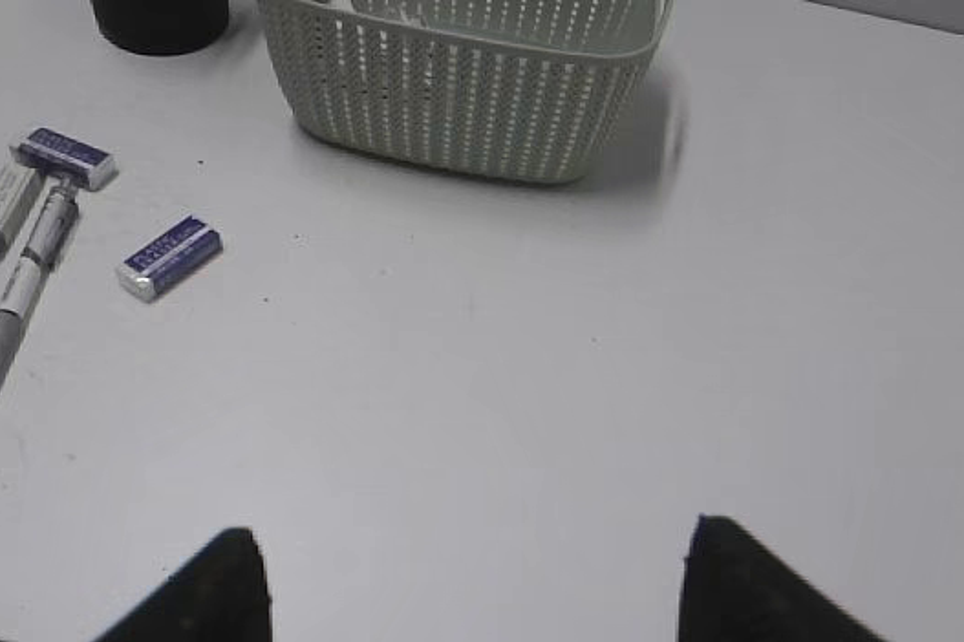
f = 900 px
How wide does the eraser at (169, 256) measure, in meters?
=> 0.022 m
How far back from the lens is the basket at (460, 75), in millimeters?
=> 435 mm
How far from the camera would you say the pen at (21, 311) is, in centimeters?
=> 40.8 cm
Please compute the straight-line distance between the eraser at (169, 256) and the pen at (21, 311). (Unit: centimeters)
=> 6.9 cm
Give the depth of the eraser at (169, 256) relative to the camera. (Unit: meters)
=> 0.428 m
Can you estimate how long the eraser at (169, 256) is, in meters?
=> 0.050 m
